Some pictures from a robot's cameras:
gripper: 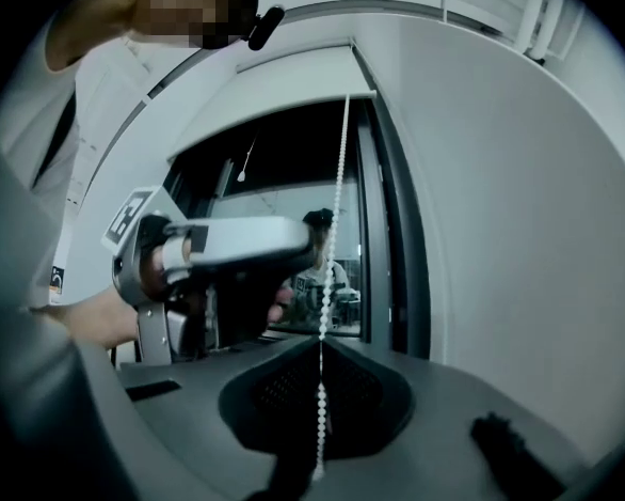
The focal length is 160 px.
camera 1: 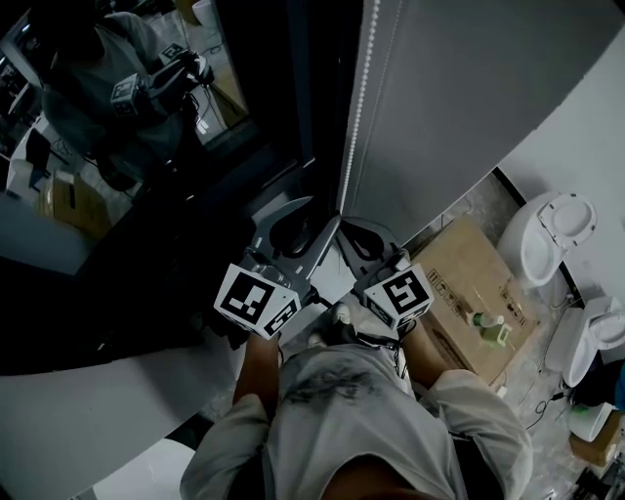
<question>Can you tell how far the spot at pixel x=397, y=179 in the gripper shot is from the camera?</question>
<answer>9.7in</answer>
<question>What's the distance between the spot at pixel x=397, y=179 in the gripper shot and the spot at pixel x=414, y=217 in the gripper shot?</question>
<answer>3.0in</answer>
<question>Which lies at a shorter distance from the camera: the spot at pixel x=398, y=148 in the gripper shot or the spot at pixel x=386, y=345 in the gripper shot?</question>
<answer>the spot at pixel x=386, y=345 in the gripper shot</answer>
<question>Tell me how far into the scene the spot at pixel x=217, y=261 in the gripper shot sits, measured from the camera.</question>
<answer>3.9in</answer>
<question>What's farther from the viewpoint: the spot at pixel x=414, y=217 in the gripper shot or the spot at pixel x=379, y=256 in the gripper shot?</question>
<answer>the spot at pixel x=379, y=256 in the gripper shot</answer>
